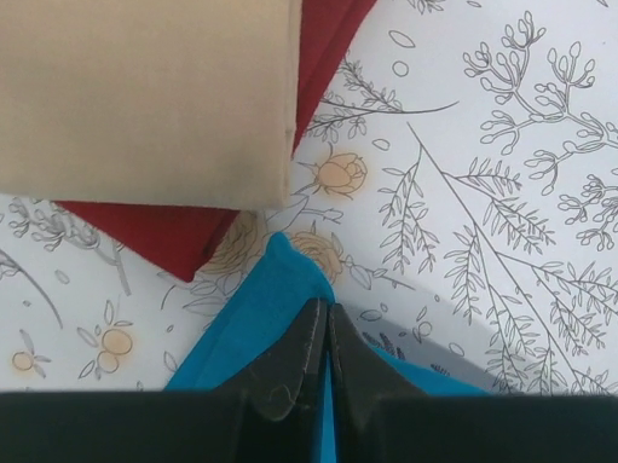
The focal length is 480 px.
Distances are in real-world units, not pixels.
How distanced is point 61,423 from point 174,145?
11.8 cm

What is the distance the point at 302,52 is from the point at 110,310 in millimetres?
130

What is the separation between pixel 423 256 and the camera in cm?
19.4

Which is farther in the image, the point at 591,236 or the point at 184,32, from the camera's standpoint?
the point at 591,236

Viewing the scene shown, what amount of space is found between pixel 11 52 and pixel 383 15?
129mm

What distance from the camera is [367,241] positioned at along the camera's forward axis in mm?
195

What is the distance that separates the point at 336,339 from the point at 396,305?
94 mm

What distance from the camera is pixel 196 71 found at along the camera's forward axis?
142mm

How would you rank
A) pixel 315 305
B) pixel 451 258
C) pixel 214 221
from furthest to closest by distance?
pixel 451 258
pixel 214 221
pixel 315 305

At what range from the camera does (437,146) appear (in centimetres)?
19.1

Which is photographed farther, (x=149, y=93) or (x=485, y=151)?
(x=485, y=151)

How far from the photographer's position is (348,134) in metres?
0.192

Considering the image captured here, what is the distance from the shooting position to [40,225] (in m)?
0.200

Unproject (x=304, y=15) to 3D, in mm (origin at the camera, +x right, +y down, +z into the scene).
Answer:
(-1, -75, 169)

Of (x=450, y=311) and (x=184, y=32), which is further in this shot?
(x=450, y=311)

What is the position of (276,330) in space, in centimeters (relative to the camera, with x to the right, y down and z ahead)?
(-1.3, 4.1, 19.7)

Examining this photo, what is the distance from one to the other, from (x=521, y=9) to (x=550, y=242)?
0.093m

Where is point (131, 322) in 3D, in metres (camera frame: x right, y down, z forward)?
(-0.075, 0.038, 0.202)

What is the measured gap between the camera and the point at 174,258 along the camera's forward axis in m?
0.172

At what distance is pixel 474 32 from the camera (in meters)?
0.187

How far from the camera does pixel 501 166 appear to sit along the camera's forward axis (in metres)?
0.190

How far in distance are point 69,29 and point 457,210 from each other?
0.148 metres

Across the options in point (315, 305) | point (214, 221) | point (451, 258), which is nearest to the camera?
point (315, 305)
